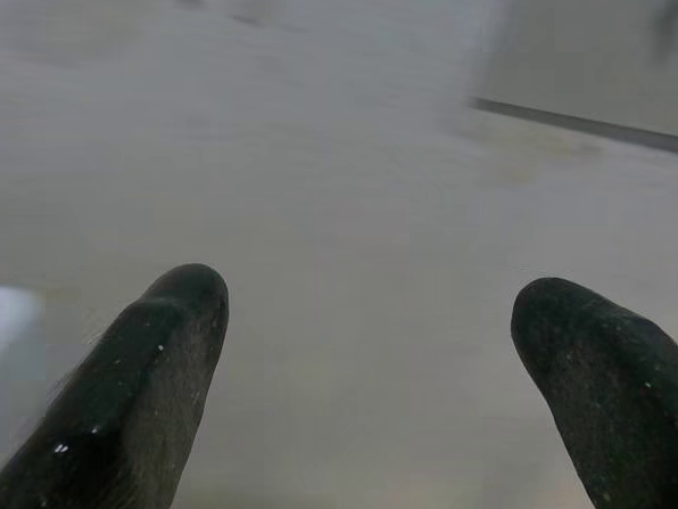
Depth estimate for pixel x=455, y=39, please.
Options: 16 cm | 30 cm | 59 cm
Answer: 30 cm
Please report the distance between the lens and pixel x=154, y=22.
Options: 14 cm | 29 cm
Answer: 29 cm
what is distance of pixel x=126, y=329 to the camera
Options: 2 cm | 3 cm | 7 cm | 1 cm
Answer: 7 cm
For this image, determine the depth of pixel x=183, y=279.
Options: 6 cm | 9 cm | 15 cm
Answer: 9 cm
